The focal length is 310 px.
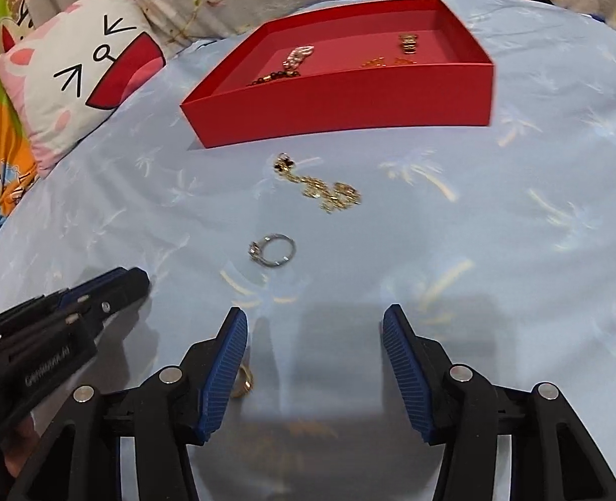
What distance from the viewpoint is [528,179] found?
14.7 centimetres

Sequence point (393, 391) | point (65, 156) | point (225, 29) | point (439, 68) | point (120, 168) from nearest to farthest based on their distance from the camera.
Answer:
point (393, 391) → point (439, 68) → point (120, 168) → point (65, 156) → point (225, 29)

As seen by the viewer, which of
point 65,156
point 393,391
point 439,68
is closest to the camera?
point 393,391

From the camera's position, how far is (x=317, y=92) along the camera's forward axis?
7.59 inches

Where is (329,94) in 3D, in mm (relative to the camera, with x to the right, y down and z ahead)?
(14, -106, 193)

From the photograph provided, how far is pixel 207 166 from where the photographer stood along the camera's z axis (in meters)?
0.240

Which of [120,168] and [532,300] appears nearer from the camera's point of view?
[532,300]

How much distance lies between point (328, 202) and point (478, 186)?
0.288 feet

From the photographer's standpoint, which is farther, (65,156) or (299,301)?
(65,156)

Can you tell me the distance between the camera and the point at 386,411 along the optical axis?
10.5 cm

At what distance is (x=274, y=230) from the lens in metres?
0.176

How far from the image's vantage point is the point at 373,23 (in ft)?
1.043

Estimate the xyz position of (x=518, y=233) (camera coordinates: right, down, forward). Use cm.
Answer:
(10.6, -0.7, 13.1)

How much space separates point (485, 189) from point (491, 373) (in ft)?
0.335

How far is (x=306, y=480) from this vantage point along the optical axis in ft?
0.313

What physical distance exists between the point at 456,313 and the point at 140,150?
0.348 m

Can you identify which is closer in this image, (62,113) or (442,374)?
(442,374)

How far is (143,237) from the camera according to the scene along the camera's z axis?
0.209 meters

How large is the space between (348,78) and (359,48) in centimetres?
18.5

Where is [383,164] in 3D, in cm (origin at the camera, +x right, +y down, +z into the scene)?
(4.7, -5.4, 18.5)

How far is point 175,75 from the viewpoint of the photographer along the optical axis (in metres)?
0.427

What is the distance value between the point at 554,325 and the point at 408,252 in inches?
3.11
